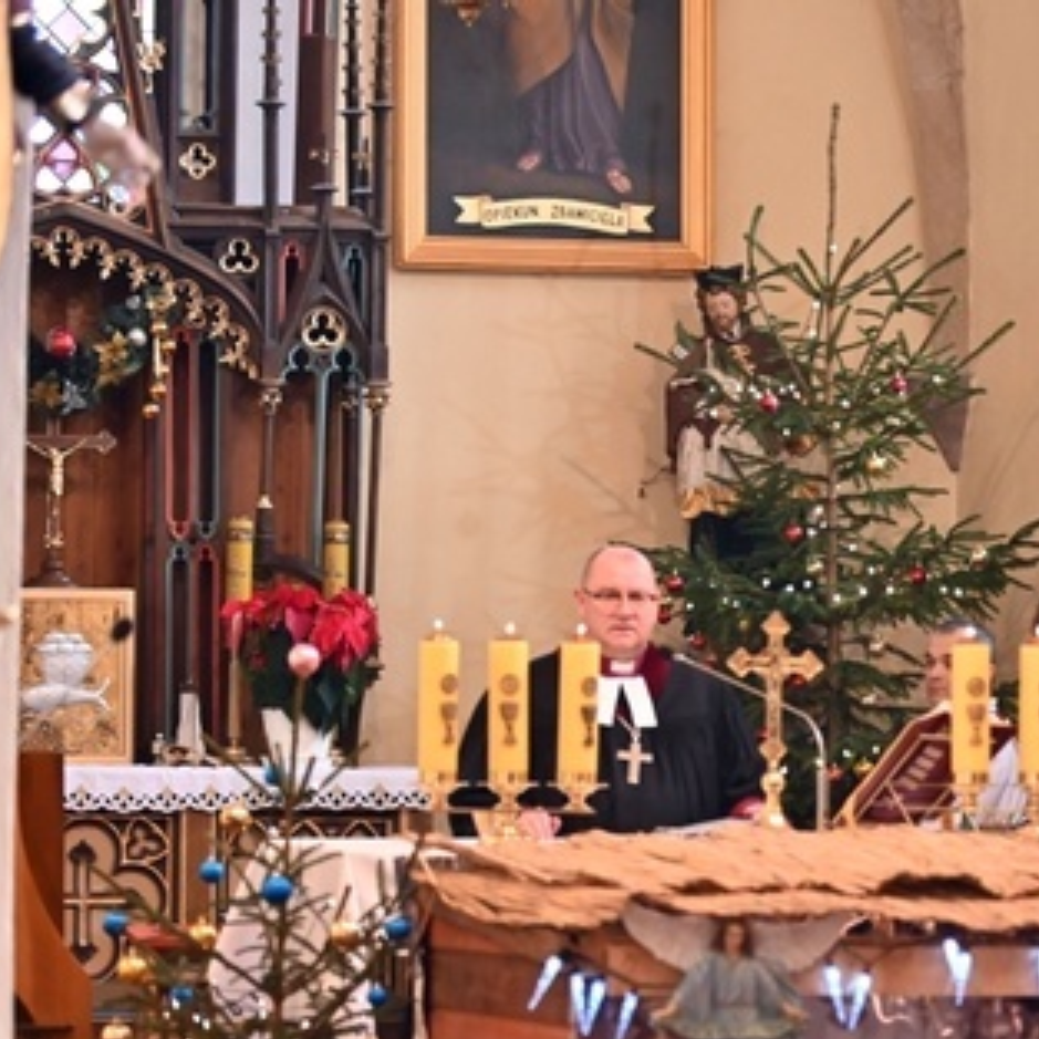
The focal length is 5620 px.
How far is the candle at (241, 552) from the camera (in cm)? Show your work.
Edges: (241, 513), (238, 601)
Actual span ≈ 30.8 cm
Span in pixels = √((241 - 238)² + (601 - 513)²) = 88 px
Distance from the camera = focal length · actual span / span in pixels = 5620 · 30.8 / 88 = 1967.0 cm
